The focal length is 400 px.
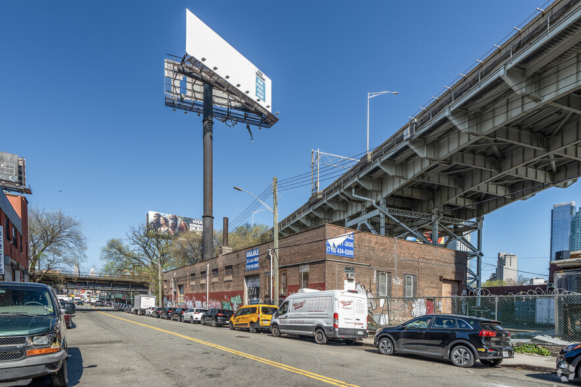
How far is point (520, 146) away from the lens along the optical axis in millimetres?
25344

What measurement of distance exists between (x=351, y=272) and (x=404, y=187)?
11.1 m

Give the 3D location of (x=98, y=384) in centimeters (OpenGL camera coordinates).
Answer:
(-377, -376, -782)

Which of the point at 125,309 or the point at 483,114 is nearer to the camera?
the point at 483,114

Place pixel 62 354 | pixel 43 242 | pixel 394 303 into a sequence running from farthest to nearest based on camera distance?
pixel 43 242
pixel 394 303
pixel 62 354

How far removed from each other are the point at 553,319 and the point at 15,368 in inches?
1089

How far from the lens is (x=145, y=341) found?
15438mm

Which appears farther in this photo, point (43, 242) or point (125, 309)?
point (125, 309)

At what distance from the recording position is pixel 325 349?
1405cm

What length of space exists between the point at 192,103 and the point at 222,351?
49.0 metres

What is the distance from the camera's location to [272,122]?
198 ft

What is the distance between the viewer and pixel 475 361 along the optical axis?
35.5 feet

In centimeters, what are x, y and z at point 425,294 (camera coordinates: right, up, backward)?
(1002, -748, -2947)

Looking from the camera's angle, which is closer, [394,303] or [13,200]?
[394,303]

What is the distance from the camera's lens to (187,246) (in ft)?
217

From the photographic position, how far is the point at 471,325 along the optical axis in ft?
36.2

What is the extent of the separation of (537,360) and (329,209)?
1261 inches

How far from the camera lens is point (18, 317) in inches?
275

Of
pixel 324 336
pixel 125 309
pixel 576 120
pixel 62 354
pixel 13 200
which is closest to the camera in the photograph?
pixel 62 354

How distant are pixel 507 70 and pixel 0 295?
20.5 m

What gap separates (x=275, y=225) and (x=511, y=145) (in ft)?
52.1

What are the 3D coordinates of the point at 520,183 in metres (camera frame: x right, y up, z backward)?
(18.38, 0.82, -31.80)

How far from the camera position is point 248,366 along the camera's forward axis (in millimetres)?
9805
